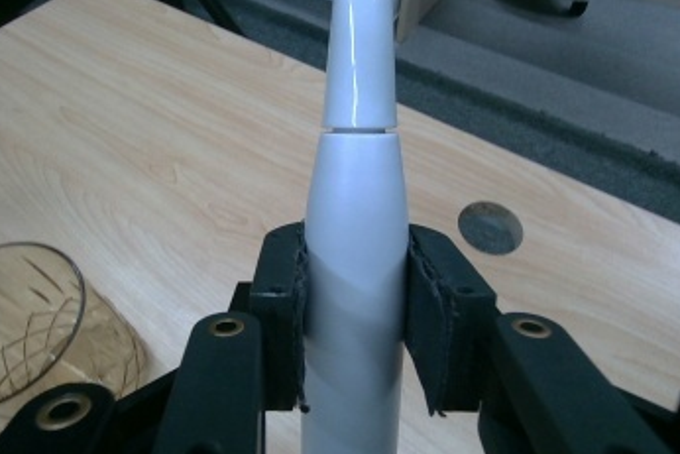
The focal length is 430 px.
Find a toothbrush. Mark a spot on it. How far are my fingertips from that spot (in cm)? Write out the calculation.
Where the fingertips would meet: pixel (349, 256), depth ≈ 11.2 cm
Toothbrush: pixel (352, 254), depth ≈ 8.8 cm
Forward = object depth - fingertip depth = 8.8 - 11.2 = -2.4 cm
Right of the fingertips ≈ -0.1 cm
Down from the fingertips ≈ -0.2 cm
Distance = √(forward² + right² + down²) = √((-2.4)² + (-0.1)² + (-0.2)²) = 2.4 cm
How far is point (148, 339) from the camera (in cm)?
28.3
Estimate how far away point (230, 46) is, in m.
0.452
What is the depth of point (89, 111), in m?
0.399
